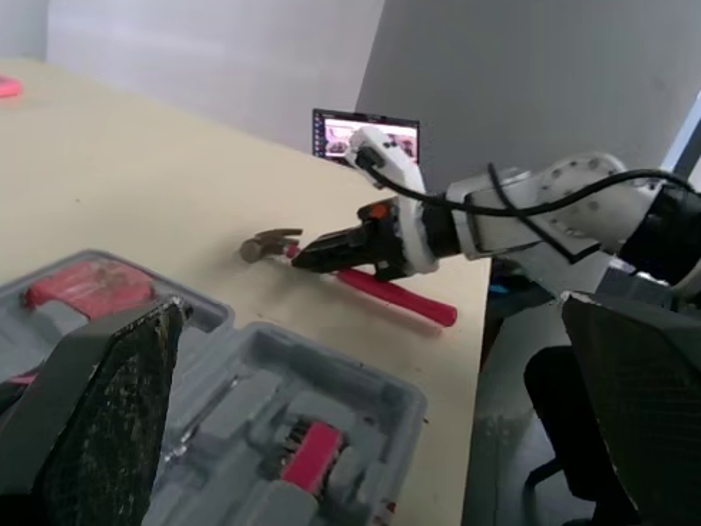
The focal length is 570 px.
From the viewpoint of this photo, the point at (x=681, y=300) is 0.360 meters away.
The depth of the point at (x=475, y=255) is 0.410 meters.
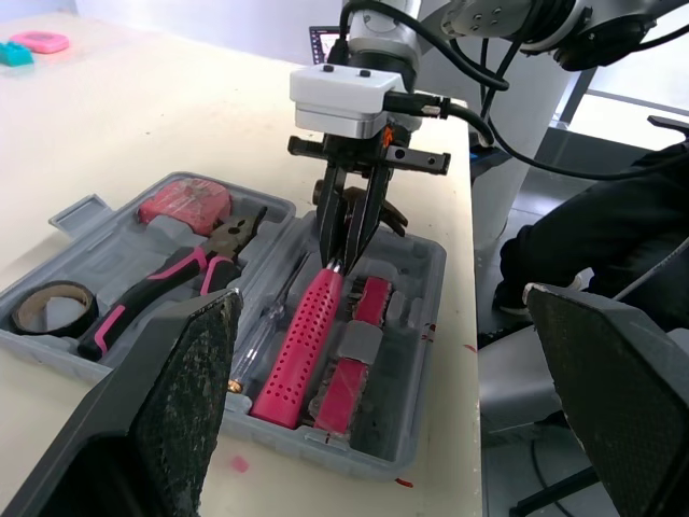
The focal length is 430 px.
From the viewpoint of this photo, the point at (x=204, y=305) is 0.082 meters away.
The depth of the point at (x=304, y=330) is 0.240 meters.
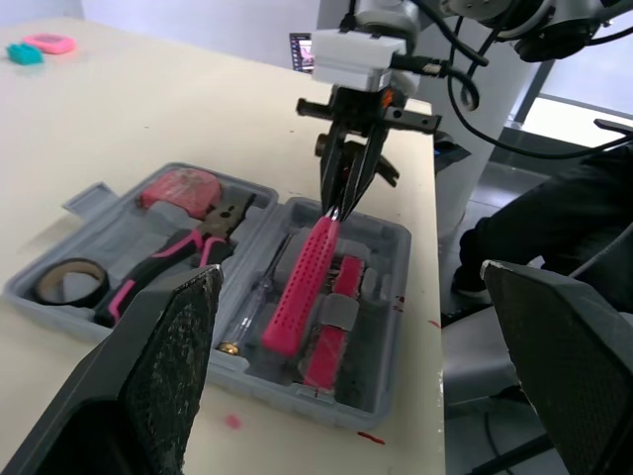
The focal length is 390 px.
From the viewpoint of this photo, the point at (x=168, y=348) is 0.068 meters away.
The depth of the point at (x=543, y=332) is 0.078 meters.
